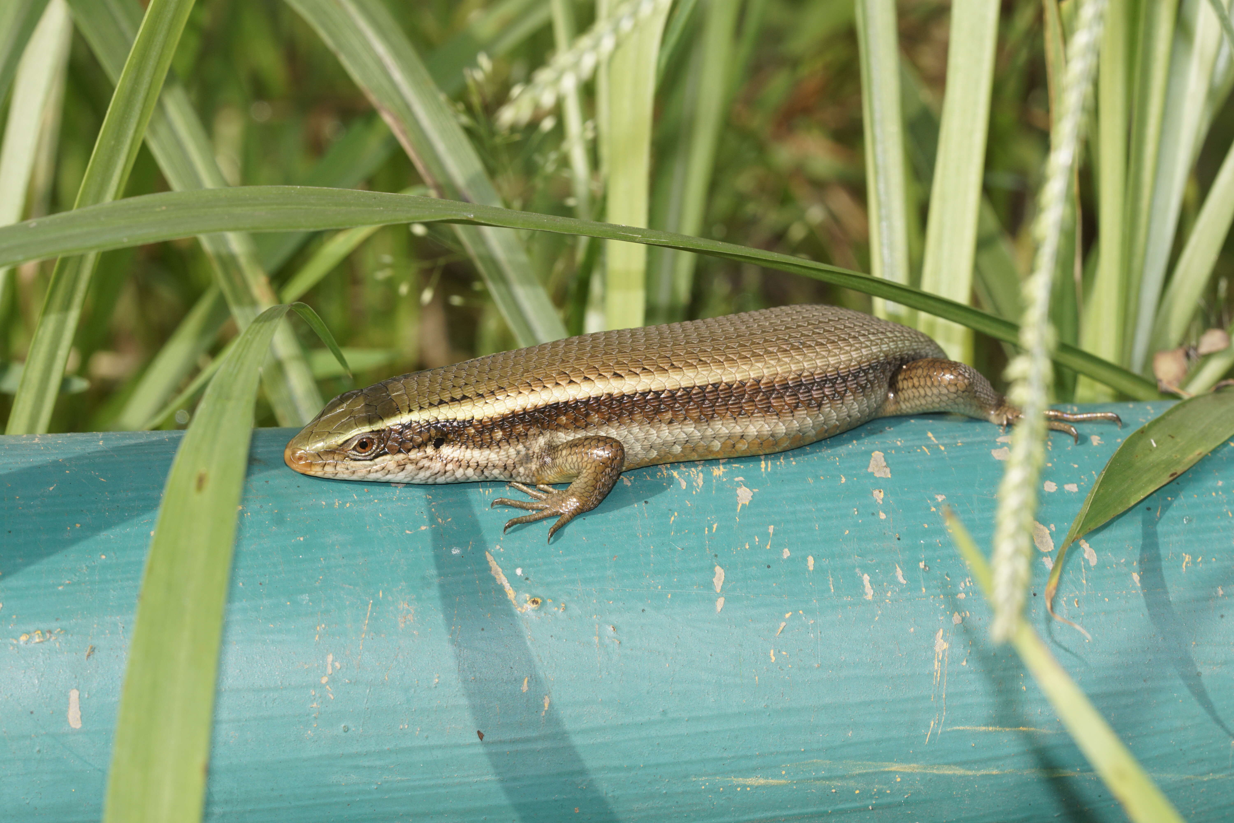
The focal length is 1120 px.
the brown skink lizard camera range: 141 mm
pixel column 815, row 523 camera range: 115 mm
viewer distance to pixel column 392, row 56: 147 mm
pixel column 605, row 528 depth: 115 mm
depth reading for pixel column 453, row 558: 110 mm
